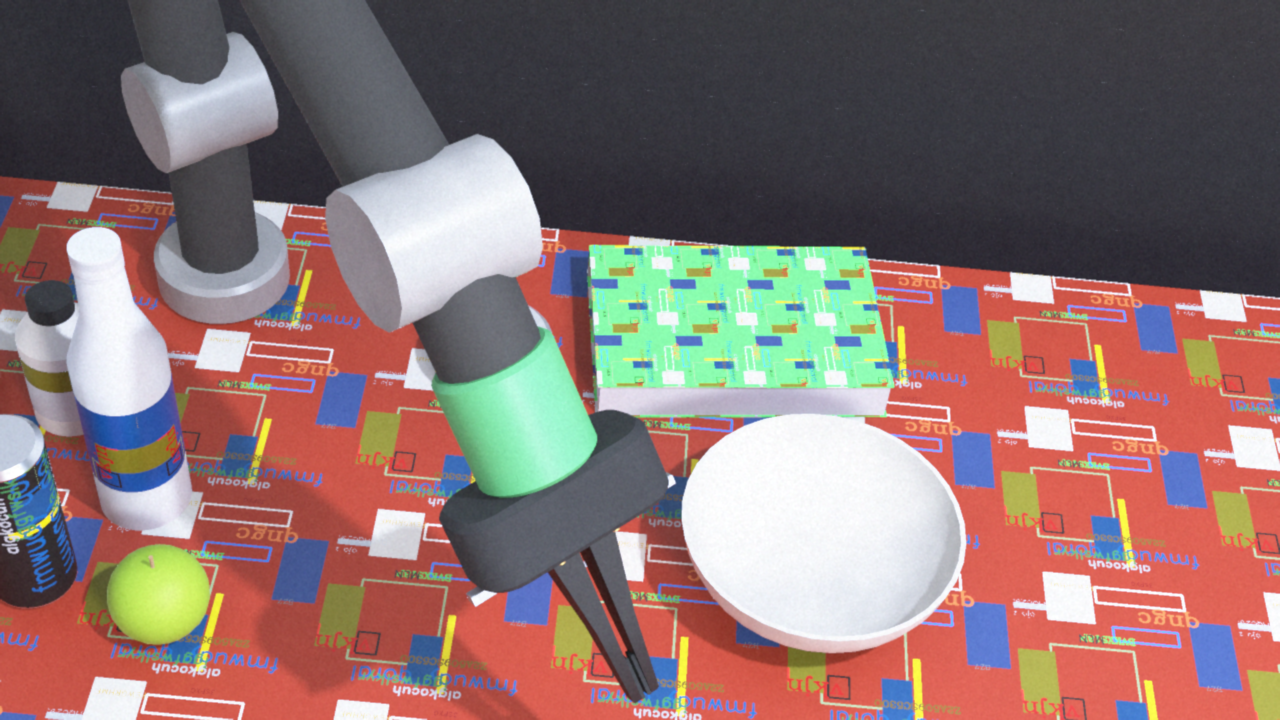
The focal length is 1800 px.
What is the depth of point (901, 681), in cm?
115.1
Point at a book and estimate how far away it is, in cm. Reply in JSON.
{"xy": [736, 331], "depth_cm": 130.7}
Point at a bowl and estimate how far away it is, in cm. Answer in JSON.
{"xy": [822, 532], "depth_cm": 122.3}
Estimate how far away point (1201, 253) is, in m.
1.650
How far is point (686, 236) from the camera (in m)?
1.676
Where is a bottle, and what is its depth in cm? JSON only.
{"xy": [124, 392], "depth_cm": 109.3}
